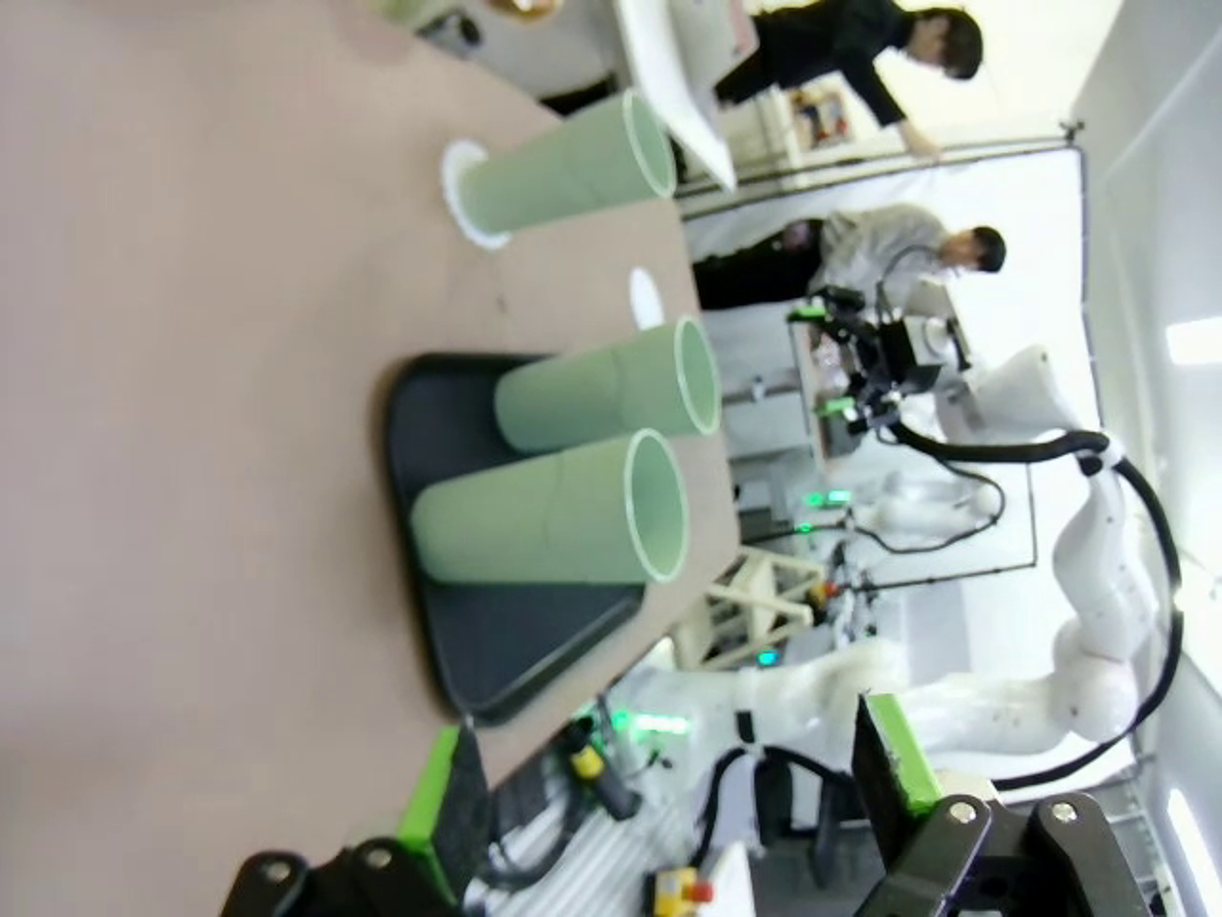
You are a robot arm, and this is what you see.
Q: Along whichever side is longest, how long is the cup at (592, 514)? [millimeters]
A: Around 171 millimeters.
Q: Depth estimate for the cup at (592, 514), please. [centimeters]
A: Around 36.5 centimeters.
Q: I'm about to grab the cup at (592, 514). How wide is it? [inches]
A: Around 2.8 inches.
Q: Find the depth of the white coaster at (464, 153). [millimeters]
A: Around 541 millimeters.
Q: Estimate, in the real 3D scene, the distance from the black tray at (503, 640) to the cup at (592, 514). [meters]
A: Around 0.188 meters.
